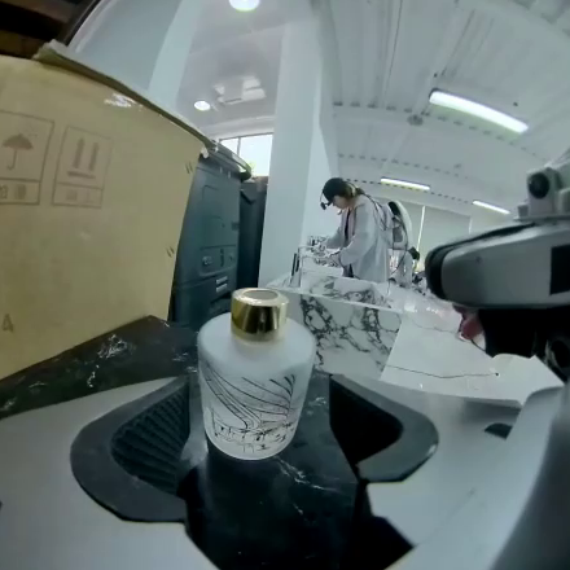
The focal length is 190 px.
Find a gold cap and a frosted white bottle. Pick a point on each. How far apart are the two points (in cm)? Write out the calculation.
Gold cap: pixel (258, 308), depth ≈ 8.9 cm
Frosted white bottle: pixel (254, 353), depth ≈ 8.7 cm
Difference in the image plane ≈ 2.0 cm
Depth difference = 8.9 − 8.7 = 0.2 cm
Straight-line distance = √(difference in the image plane² + depth difference²) = √(2.0² + 0.2²) = 2.0 cm
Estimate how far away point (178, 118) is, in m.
0.18
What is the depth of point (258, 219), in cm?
135.4
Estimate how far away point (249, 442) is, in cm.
8.9
